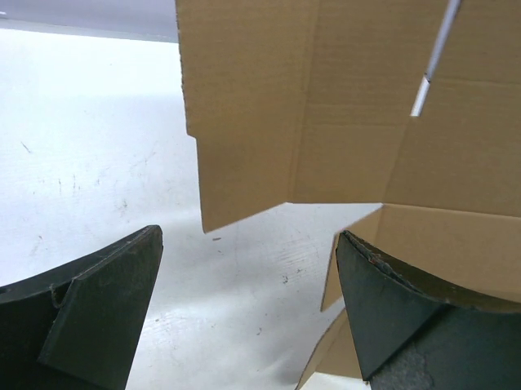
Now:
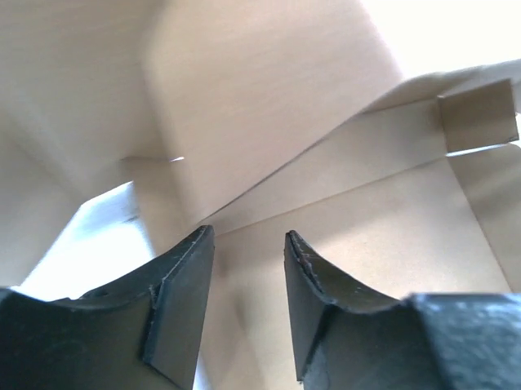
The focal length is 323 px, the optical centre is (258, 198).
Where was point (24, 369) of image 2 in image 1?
on the gripper
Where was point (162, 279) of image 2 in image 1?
on the gripper
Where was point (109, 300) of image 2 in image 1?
on the gripper
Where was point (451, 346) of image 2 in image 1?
on the gripper
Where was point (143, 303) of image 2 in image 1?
on the gripper
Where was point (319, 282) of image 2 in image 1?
on the gripper
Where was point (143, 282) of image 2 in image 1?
on the gripper
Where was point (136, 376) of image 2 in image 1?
on the gripper
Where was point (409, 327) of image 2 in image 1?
on the gripper
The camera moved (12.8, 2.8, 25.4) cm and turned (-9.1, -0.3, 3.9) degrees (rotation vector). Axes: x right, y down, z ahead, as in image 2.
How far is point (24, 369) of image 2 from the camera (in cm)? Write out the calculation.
In image 1: it moves with the camera, so can't triangulate
Estimated depth ≈ 3.8 cm
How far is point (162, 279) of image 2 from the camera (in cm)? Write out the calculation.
In image 1: it moves with the camera, so can't triangulate
Estimated depth ≈ 8.5 cm
